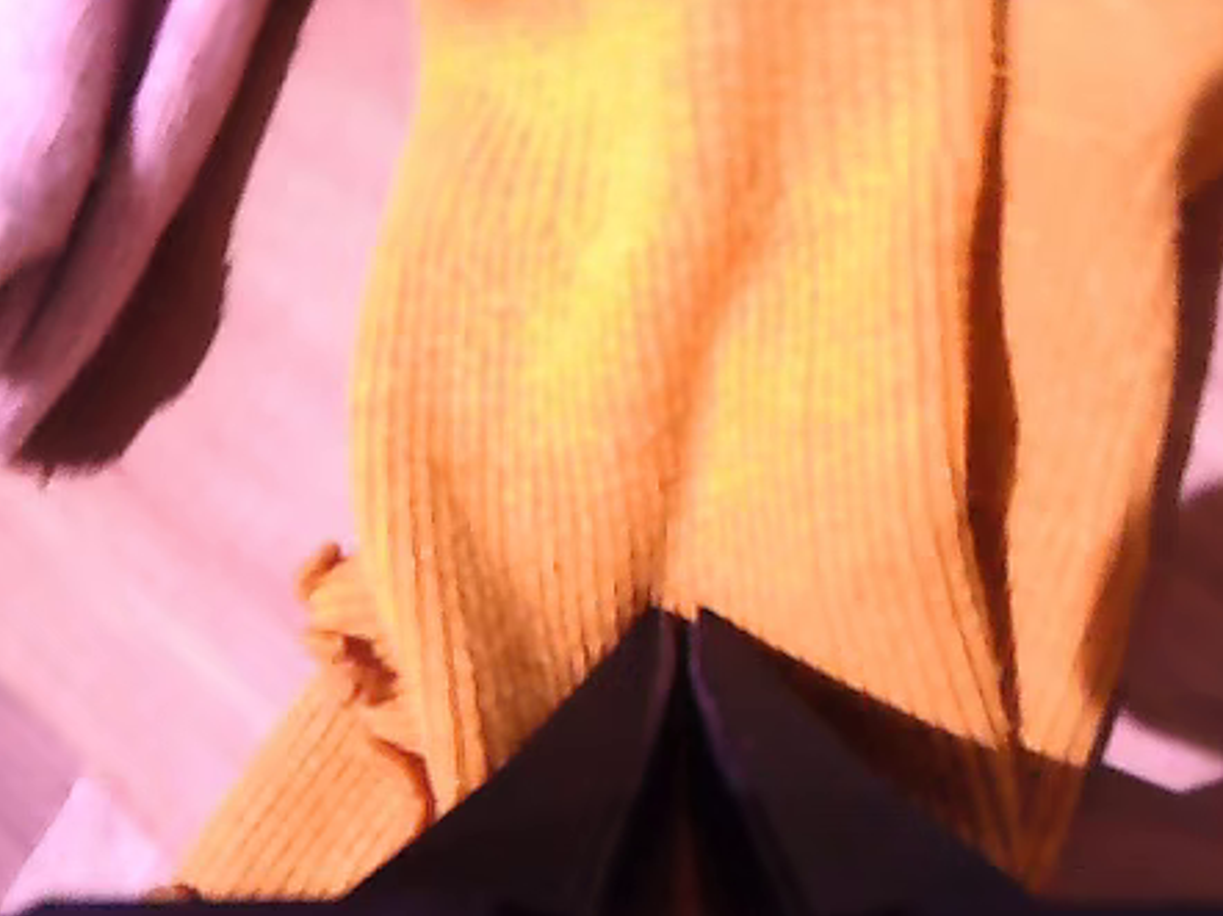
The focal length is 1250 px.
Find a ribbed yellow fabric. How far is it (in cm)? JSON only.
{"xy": [848, 34], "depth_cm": 13.1}
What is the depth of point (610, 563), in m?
0.127
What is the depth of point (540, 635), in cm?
12.7
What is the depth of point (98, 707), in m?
0.163
